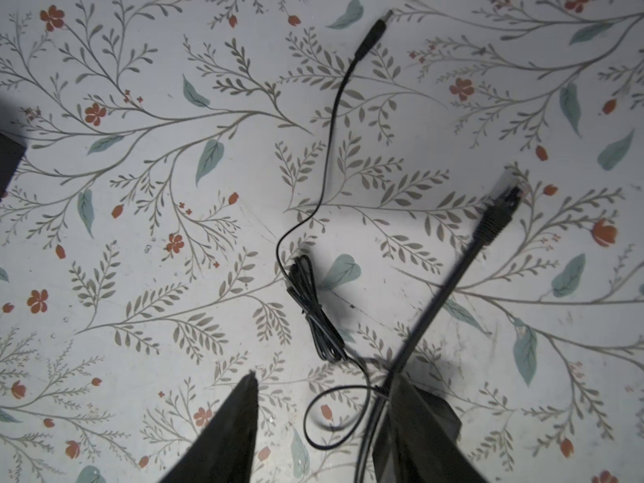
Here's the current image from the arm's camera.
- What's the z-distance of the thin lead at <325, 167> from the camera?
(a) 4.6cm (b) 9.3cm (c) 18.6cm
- (c)
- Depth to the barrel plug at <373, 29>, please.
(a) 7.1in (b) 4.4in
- (a)
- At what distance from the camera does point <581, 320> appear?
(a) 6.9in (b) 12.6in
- (a)
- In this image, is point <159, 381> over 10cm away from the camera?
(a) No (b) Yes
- (b)
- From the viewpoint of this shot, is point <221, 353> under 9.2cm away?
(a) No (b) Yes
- (a)
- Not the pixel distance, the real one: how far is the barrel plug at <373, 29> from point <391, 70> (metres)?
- 0.028m.
